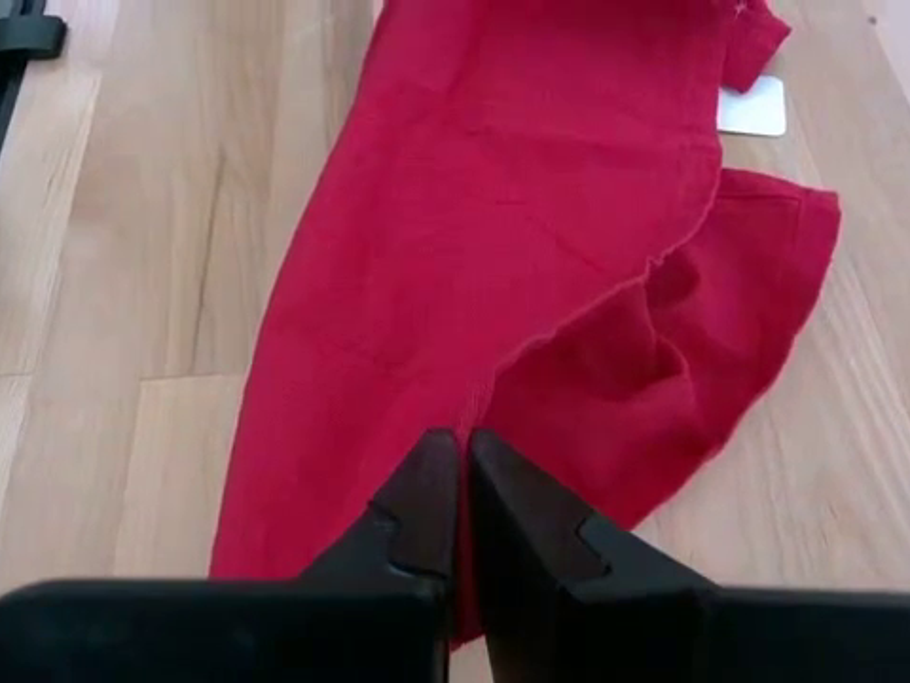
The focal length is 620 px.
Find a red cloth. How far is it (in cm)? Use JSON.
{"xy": [548, 285], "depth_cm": 21.0}
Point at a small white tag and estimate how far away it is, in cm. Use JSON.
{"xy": [751, 112], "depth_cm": 26.3}
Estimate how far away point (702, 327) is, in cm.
20.9
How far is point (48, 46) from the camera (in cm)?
31.0
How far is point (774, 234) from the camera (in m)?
0.22
